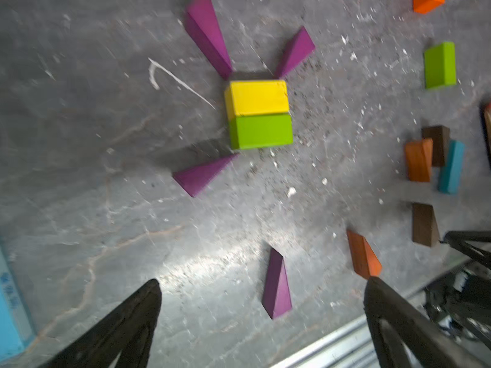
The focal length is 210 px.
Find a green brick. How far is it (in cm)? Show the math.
Position in the image: (260, 132)
Opposite edges: (259, 115), (262, 147)
Size in pixels = √((262 - 259)² + (147 - 115)²) = 32 px
Physical size ≈ 3.0 cm
Distance from the camera = focal length × physical size / size in pixels = 210 × 3.0 / 32 = 19.7 cm
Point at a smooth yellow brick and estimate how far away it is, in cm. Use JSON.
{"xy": [256, 97], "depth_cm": 19.9}
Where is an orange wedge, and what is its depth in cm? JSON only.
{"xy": [363, 254], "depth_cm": 27.0}
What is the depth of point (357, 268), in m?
0.290
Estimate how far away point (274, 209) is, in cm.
24.4
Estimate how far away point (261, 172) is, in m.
0.236
